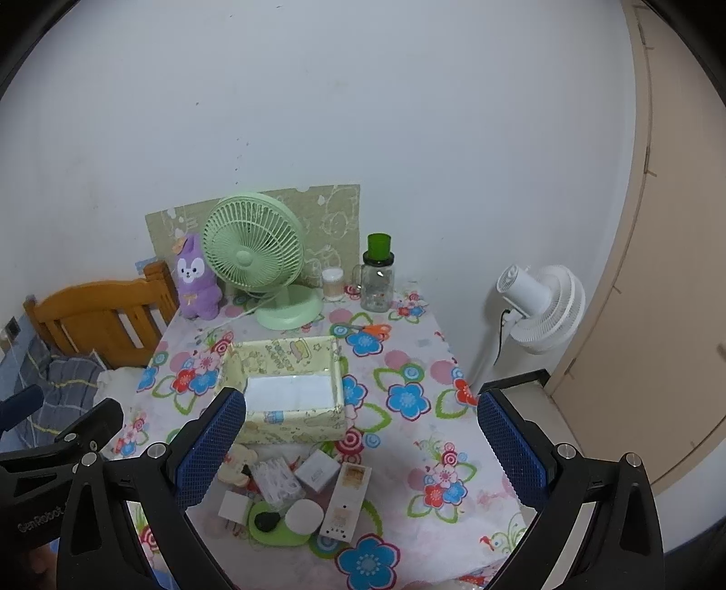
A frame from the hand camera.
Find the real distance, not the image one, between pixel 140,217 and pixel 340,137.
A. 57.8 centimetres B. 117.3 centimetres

A

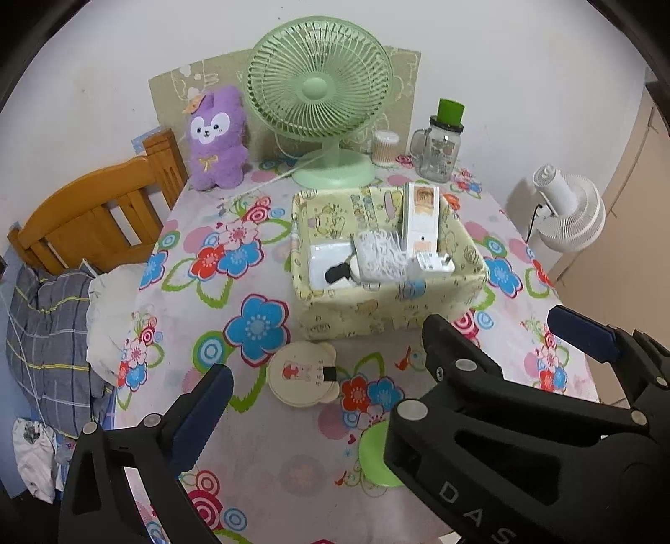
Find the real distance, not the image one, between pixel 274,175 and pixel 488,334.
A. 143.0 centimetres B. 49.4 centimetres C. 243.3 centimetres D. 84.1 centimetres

B

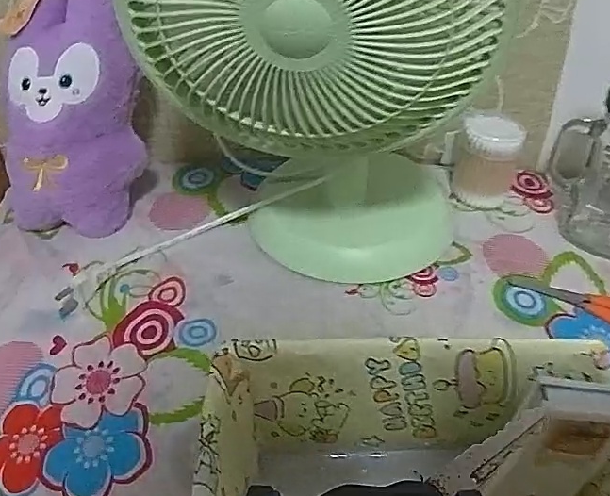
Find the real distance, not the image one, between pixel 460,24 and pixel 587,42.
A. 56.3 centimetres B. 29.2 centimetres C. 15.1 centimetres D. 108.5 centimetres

B

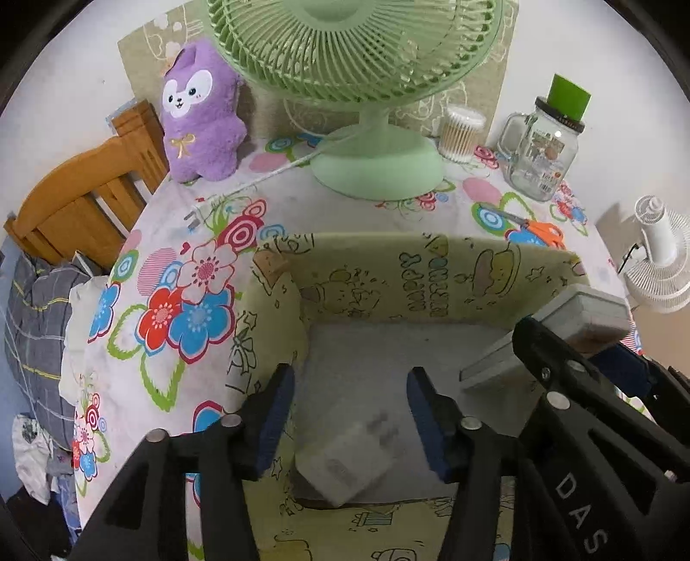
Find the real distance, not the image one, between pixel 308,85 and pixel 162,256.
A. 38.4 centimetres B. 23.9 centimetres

B

